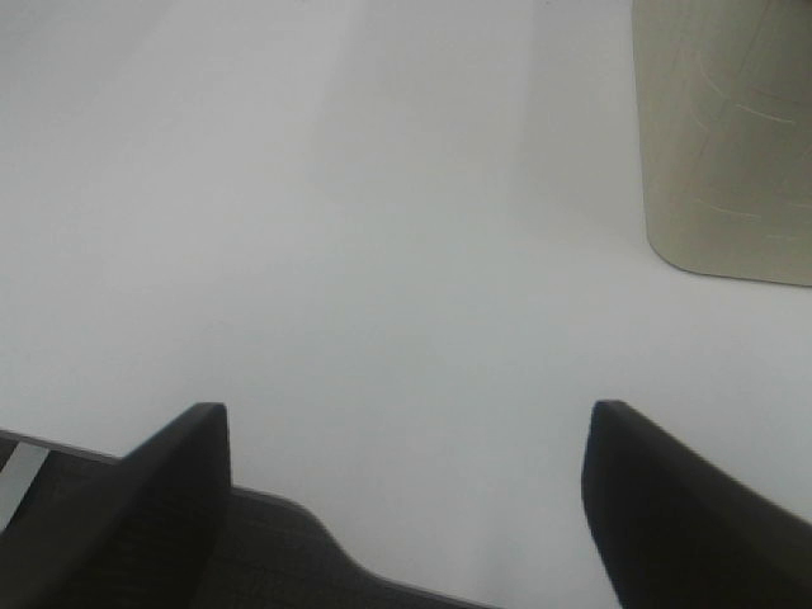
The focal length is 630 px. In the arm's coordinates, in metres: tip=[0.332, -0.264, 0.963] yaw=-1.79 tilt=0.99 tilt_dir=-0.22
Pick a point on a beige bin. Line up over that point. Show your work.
Beige bin: pixel (723, 140)
Spot straight below the gripper: below the image
Offset right in the image ≈ 0.166 m
Offset up in the image ≈ 0.203 m
Image right, in the arm's axes = (cos(yaw), sin(yaw)) = (cos(-1.79), sin(-1.79)) = (-0.217, -0.976)
Image up, in the arm's axes = (-sin(yaw), cos(yaw)) = (0.976, -0.217)
Move = offset right × image right + offset up × image up = 0.166 × (-0.217, -0.976) + 0.203 × (0.976, -0.217) = (0.162, -0.206) m
Target = tip + move = (0.332, -0.264) + (0.162, -0.206) = (0.494, -0.470) m
Distance to move = √(0.162² + (-0.206)²) = 0.262 m
Lined up to begin with (within 0.02 m)? 0.262 ≥ 0.02, so no
